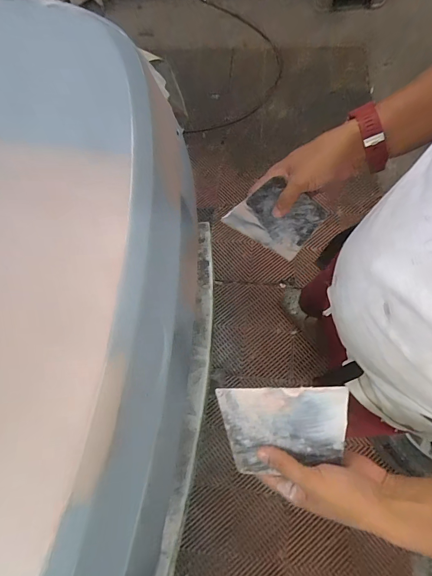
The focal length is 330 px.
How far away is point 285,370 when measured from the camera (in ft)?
4.408

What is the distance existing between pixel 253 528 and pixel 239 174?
1705 millimetres

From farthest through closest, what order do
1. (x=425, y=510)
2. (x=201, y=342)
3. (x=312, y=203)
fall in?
(x=201, y=342) → (x=312, y=203) → (x=425, y=510)

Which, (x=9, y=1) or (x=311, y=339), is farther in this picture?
(x=311, y=339)

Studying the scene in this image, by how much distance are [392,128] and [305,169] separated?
4.00 inches

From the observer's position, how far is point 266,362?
1.362m

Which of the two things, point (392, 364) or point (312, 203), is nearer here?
point (392, 364)

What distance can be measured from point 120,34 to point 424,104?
53.9 centimetres

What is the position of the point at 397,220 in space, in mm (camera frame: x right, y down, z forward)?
(174, -64, 316)

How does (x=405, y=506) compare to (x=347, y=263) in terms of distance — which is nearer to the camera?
(x=405, y=506)

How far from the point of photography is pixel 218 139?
179.8cm

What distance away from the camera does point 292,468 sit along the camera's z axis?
1.143 feet

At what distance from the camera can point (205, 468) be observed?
1.223 m

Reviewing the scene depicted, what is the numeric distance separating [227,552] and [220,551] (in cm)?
2.1

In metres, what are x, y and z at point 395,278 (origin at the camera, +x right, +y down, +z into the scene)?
(0.168, -0.009, 0.309)

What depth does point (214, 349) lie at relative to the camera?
4.545ft

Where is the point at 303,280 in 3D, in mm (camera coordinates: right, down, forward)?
(384, -31, 1454)

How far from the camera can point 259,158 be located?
75.01 inches

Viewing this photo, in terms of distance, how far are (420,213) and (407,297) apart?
0.245ft

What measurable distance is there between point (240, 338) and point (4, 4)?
3.909 feet

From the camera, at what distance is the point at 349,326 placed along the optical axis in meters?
0.405

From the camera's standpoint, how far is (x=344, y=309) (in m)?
0.406

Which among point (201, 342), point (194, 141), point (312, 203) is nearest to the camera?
point (312, 203)
